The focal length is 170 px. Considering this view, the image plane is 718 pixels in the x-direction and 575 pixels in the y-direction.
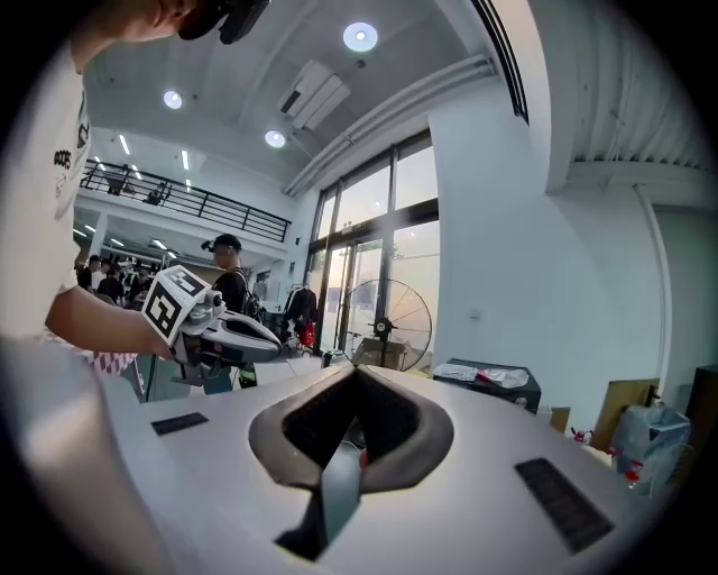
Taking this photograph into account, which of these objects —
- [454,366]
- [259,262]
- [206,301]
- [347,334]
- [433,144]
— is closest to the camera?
[206,301]

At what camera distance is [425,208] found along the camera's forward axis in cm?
214.8

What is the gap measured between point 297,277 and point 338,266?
133.5 centimetres

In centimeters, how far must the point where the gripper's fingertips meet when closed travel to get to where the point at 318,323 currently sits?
353.8

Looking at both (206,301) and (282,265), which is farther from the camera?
(282,265)

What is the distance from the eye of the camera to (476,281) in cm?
143.1

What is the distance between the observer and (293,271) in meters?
4.149

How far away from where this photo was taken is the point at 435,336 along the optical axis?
1.617m

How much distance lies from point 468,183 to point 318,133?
379.5 cm

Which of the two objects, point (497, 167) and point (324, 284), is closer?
point (497, 167)

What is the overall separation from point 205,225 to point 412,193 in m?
4.759

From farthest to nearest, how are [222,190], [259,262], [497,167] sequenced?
[259,262], [222,190], [497,167]

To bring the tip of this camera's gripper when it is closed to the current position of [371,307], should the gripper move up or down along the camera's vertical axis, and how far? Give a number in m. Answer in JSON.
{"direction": "down", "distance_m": 0.275}

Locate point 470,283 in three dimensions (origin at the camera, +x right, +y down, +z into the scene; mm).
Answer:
(1090, -26, 1466)

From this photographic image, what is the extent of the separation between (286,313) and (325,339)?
0.959 m

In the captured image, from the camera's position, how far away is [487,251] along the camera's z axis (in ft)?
4.535

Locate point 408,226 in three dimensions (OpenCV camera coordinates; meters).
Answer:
(0.771, -0.909, 2.429)

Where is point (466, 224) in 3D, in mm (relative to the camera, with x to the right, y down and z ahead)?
(1136, -654, 1547)

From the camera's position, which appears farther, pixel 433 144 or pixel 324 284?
pixel 324 284

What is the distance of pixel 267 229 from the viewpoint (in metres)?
4.444

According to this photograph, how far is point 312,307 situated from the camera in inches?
133.31

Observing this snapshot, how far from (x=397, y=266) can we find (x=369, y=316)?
0.878m

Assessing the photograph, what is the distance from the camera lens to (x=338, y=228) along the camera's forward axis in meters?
3.634

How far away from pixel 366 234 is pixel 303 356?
8.901 feet

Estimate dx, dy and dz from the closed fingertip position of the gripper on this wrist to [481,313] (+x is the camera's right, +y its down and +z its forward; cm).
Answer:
(115.2, 20.2, 124.9)

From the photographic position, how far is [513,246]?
1.217m

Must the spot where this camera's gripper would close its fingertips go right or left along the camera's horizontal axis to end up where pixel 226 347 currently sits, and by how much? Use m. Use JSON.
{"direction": "left", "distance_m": 0.154}
